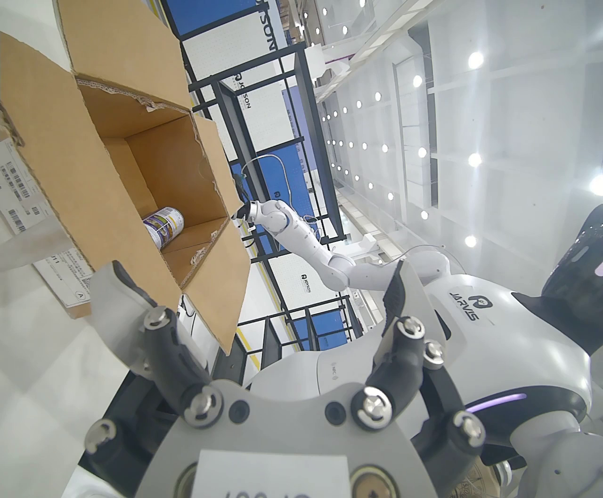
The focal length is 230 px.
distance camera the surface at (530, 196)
3.220m.
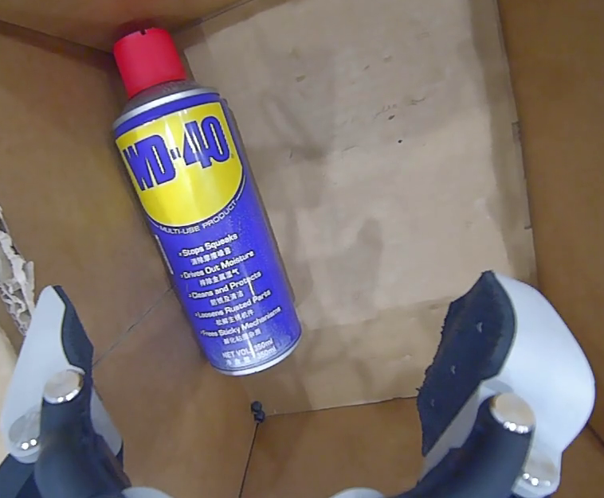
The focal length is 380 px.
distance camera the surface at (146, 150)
0.187m.
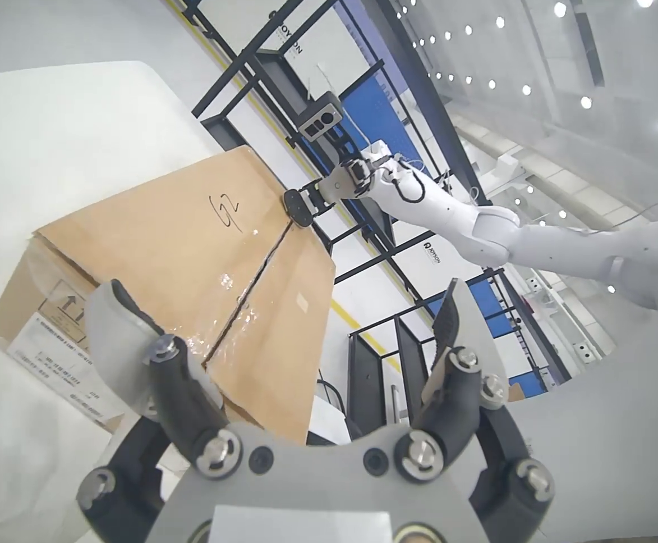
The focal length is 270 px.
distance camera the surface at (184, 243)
0.208m.
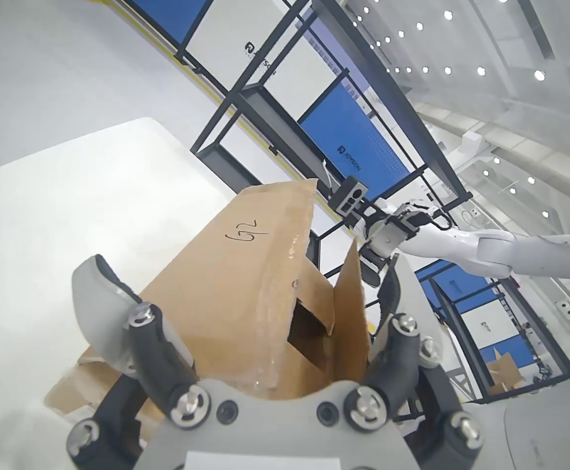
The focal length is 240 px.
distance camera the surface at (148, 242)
0.384m.
